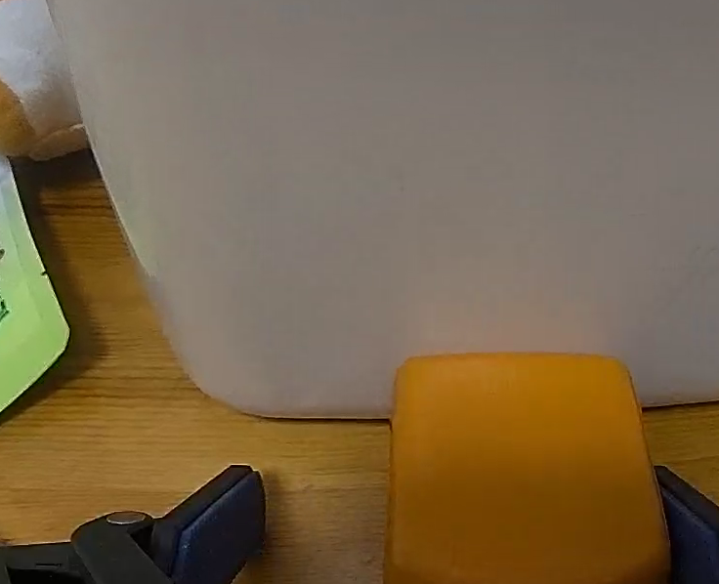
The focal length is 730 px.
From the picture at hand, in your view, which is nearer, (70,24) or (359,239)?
(70,24)

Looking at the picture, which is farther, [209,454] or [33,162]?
[33,162]

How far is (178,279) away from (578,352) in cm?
8.8

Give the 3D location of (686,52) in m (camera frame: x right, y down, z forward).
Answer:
(0.050, -0.038, 0.101)

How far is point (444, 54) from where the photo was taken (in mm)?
105

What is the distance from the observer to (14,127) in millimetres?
238

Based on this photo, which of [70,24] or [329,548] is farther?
[329,548]

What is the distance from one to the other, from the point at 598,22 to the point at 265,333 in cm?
9.5

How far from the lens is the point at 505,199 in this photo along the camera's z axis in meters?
0.125

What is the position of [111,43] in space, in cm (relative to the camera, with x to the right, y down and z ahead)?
(-4.2, -4.1, 11.1)

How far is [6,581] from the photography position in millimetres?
81

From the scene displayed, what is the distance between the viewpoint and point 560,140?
115 millimetres

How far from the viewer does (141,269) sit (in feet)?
0.531

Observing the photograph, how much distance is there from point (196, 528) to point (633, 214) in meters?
0.095

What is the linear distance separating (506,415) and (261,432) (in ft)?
0.248

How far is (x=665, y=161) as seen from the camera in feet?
0.383

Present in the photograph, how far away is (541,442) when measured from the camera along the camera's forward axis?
0.423 feet
